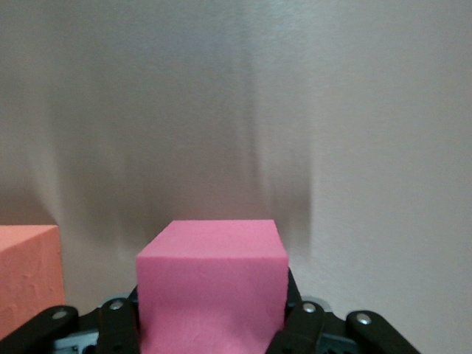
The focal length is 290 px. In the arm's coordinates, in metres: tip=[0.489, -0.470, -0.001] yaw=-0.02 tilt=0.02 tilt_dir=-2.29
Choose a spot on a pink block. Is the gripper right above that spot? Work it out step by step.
Pink block: pixel (214, 280)
Where the gripper would land: (220, 288)
Gap right in the picture: about 0.002 m
Gap up in the picture: about 0.029 m
Picture right, in the arm's axes = (cos(yaw), sin(yaw)) = (cos(-0.02), sin(-0.02)) = (1.000, -0.020)
Picture up, in the arm's axes = (-sin(yaw), cos(yaw)) = (0.020, 1.000)
Move = gap right * picture right + gap up * picture up = 0.002 * (1.000, -0.020) + 0.029 * (0.020, 1.000) = (0.003, 0.029) m
Goal = tip + move = (0.489, -0.470) + (0.003, 0.029) = (0.492, -0.441) m
Distance to move = sqrt(0.003^2 + 0.029^2) = 0.029 m
Lined up (within 0.02 m)? 0.029 >= 0.02, so no
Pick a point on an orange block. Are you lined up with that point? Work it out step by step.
Orange block: pixel (32, 283)
Where the gripper would land: (220, 288)
Gap right in the picture: about -0.098 m
Gap up in the picture: about 0.012 m
Picture right, in the arm's axes = (cos(yaw), sin(yaw)) = (cos(-0.02), sin(-0.02)) = (1.000, -0.020)
Picture up, in the arm's axes = (-sin(yaw), cos(yaw)) = (0.020, 1.000)
Move = gap right * picture right + gap up * picture up = -0.098 * (1.000, -0.020) + 0.012 * (0.020, 1.000) = (-0.098, 0.014) m
Goal = tip + move = (0.489, -0.470) + (-0.098, 0.014) = (0.391, -0.456) m
Distance to move = sqrt((-0.098)^2 + 0.014^2) = 0.099 m
Lined up (within 0.02 m)? 0.099 >= 0.02, so no
